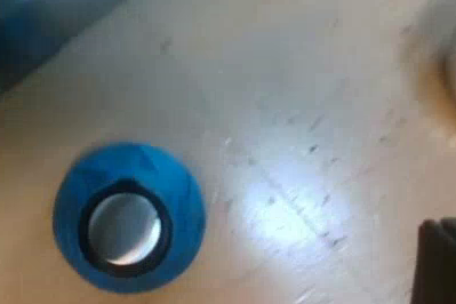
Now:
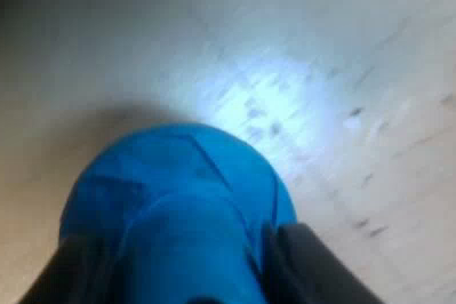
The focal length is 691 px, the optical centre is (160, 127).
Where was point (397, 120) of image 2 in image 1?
[344, 155]
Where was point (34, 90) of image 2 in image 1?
[70, 137]
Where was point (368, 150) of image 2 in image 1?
[323, 178]
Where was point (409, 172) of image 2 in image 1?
[357, 195]
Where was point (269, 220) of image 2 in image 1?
moved
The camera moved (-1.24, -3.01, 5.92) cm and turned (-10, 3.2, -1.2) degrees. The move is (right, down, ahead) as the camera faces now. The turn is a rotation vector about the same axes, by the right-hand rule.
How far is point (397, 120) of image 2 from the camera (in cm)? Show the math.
In image 1: (344, 155)
Lens distortion: small
Corrected for the turn = (344, 155) rotated by (10, -3.2, 1.2) degrees = (305, 38)
Shift in x = 305 - 397 = -92 px
Pixels from centre = 305 - 160 = 145 px
Depth = (focal length * move right - pixels from centre * move ahead) / shift = (691 * (-1.24) - 145 * 5.92) / (-92) = (-856.84 - 858.4) / (-92) = -1715.24 / (-92) = 18.6 cm
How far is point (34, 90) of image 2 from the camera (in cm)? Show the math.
In image 1: (70, 137)
Lens distortion: small
Corrected for the turn = (70, 137) rotated by (10, -3.2, 1.2) degrees = (30, 13)
Shift in y = 13 - 90 = -77 px
Pixels from centre = 13 - 127 = -114 px
Depth = (focal length * move down - pixels from centre * move ahead) / shift = (691 * (-3.01) - (-114) * 5.92) / (-77) = (-2079.91 - (-674.88)) / (-77) = -1405.03 / (-77) = 18.2 cm
